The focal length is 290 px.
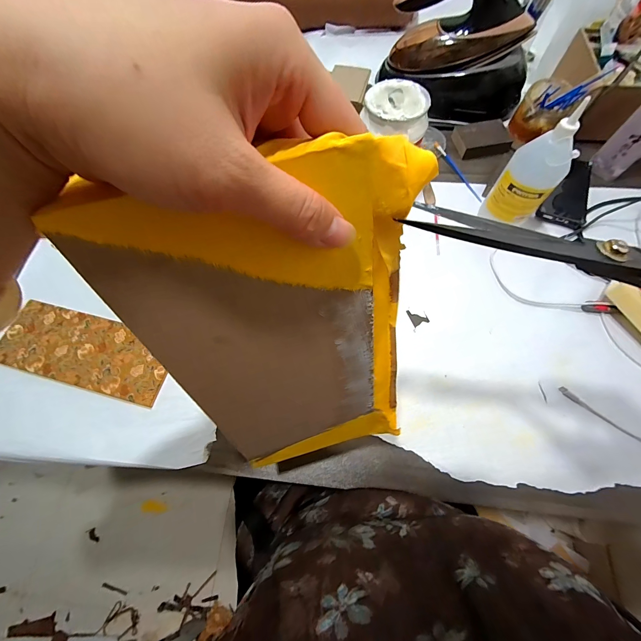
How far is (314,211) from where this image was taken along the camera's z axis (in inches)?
4.44

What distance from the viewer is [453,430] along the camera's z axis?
39.9cm

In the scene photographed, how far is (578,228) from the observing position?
512mm

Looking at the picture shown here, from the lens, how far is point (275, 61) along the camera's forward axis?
9.4 cm

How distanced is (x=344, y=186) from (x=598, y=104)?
73.8 cm

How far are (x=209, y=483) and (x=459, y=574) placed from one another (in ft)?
3.65

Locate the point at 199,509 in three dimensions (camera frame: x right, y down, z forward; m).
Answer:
(-0.446, 0.698, 1.065)

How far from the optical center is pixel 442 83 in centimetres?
65.8

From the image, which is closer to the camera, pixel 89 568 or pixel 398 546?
pixel 398 546

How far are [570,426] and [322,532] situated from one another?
0.37 meters

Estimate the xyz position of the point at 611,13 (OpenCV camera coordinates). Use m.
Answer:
(0.595, -0.628, 0.591)

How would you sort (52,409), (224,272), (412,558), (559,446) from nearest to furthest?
(224,272) < (412,558) < (559,446) < (52,409)

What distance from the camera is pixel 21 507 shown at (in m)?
1.11

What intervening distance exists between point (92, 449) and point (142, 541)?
2.949 feet

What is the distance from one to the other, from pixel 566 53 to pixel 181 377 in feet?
3.14

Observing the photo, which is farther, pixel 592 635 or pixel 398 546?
pixel 398 546

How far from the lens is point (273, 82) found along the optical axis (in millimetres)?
97

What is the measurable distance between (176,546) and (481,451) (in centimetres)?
114.0

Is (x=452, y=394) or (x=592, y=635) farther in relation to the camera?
(x=452, y=394)

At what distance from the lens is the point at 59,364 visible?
1.453 ft

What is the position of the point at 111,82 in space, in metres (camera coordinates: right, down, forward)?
(-0.052, -0.059, 0.072)

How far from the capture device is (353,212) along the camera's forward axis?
13.6 cm

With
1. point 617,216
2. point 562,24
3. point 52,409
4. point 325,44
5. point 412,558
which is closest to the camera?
point 412,558
